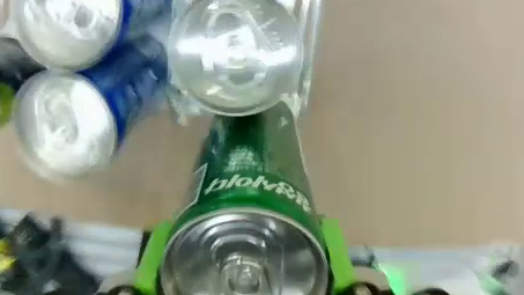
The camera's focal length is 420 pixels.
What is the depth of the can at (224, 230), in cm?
11.7
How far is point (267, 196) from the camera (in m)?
0.114
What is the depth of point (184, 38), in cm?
14.3
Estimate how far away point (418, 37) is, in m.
0.300
